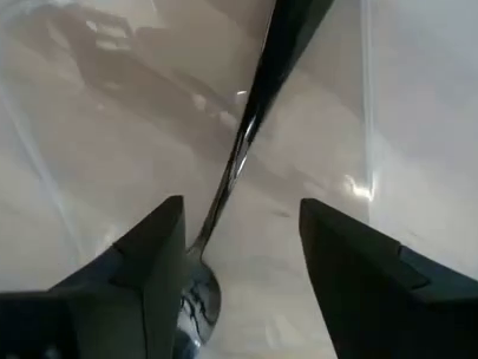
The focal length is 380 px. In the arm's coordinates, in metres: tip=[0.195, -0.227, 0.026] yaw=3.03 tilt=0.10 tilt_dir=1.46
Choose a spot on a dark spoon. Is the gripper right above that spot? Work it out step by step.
Dark spoon: at (262, 87)
Going straight down, the gripper lands at: (244, 150)
Offset right in the image ~ 0.004 m
Offset up in the image ~ 0.026 m
Image right, in the arm's axes = (cos(yaw), sin(yaw)) = (cos(3.03), sin(3.03)) = (-0.994, 0.111)
Image up, in the arm's axes = (-sin(yaw), cos(yaw)) = (-0.111, -0.994)
Move = offset right * image right + offset up * image up = 0.004 * (-0.994, 0.111) + 0.026 * (-0.111, -0.994) = (-0.007, -0.025) m
Goal = tip + move = (0.195, -0.227) + (-0.007, -0.025) = (0.188, -0.252) m
Distance to move = sqrt((-0.007)**2 + (-0.025)**2) = 0.026 m
Lined up (within 0.02 m)? 0.026 >= 0.02, so no
